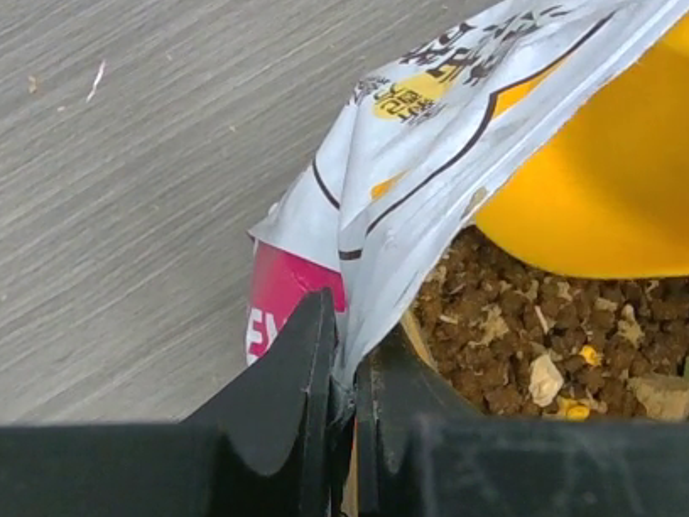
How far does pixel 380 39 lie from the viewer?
40.6 centimetres

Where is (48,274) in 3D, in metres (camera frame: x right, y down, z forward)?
(-0.158, 0.008, 0.390)

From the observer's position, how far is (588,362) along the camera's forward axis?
0.847 feet

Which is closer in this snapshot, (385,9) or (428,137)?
(428,137)

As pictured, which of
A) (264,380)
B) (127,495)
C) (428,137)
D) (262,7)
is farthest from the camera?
(262,7)

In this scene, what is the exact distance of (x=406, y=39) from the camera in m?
0.406

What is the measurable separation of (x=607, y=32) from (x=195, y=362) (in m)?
0.303

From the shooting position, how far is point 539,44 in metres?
0.133

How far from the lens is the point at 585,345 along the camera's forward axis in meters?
0.259

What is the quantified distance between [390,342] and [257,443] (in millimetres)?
41

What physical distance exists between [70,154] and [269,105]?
0.112 m

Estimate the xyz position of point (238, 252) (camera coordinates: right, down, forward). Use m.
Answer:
(-0.056, -0.004, 0.392)

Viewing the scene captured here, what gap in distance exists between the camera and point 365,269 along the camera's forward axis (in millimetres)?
119

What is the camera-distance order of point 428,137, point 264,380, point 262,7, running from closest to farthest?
point 264,380 < point 428,137 < point 262,7

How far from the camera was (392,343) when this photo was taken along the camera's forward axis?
0.365ft

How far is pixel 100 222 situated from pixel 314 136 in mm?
125

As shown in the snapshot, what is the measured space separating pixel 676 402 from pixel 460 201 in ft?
0.573

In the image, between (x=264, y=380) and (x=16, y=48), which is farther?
(x=16, y=48)

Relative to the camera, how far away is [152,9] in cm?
40.8

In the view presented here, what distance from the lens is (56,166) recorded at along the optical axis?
0.397m

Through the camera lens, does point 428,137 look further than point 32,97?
No

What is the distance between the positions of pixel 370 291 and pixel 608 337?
6.75 inches

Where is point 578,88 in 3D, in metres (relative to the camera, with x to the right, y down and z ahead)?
(0.038, -0.028, 0.117)
